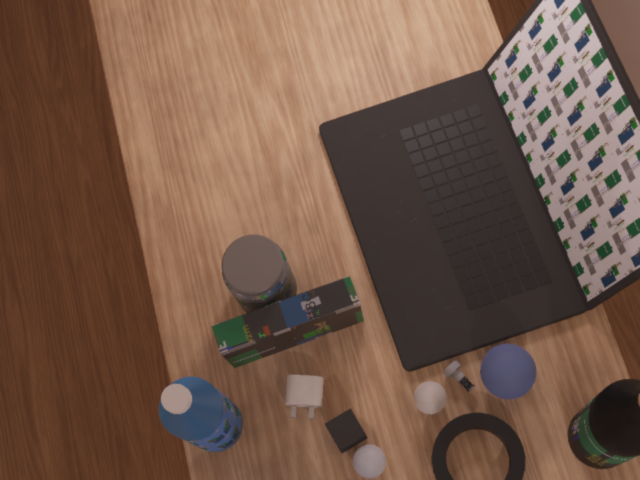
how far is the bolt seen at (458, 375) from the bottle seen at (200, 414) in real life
13.1 inches.

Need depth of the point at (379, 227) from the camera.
49.2 inches.

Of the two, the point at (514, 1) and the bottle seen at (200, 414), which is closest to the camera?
The bottle seen at (200, 414).

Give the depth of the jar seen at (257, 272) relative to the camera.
44.6 inches.

